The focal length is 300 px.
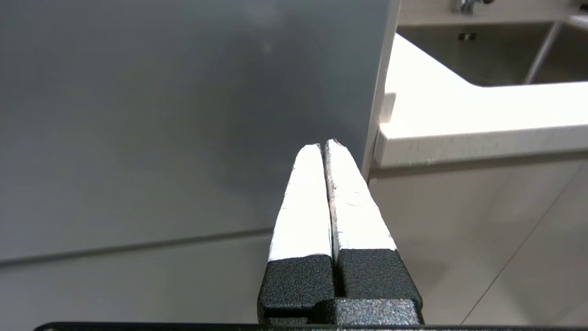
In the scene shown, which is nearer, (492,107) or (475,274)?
(492,107)

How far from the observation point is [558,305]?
0.731 meters

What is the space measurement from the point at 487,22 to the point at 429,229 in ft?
2.027

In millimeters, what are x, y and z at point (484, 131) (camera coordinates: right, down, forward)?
(211, -38, 333)

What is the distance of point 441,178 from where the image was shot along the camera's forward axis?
37.6 centimetres

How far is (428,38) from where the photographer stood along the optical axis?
75.0cm

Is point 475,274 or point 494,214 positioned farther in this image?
point 475,274

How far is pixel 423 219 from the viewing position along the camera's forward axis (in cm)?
42.3

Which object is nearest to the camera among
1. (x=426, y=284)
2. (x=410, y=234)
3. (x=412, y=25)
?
(x=410, y=234)

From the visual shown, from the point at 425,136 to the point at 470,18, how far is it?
0.627m

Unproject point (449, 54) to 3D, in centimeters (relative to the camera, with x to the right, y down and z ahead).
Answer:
(40.7, -29.0, 78.5)

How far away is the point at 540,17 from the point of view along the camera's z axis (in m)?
0.767

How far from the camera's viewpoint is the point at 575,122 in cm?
34.3

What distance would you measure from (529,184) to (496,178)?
0.213 feet

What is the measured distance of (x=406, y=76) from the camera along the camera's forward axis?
44.1 centimetres

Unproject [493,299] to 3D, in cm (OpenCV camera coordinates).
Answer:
(43.9, 29.6, 65.3)

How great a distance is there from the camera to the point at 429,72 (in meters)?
0.455

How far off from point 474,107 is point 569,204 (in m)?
0.267

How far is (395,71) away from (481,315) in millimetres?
637

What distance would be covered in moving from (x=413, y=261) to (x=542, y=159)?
23.2 centimetres

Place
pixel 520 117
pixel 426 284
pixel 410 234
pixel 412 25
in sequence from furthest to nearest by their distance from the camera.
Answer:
pixel 412 25
pixel 426 284
pixel 410 234
pixel 520 117

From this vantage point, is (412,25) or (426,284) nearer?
(426,284)

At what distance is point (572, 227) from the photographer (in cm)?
50.7
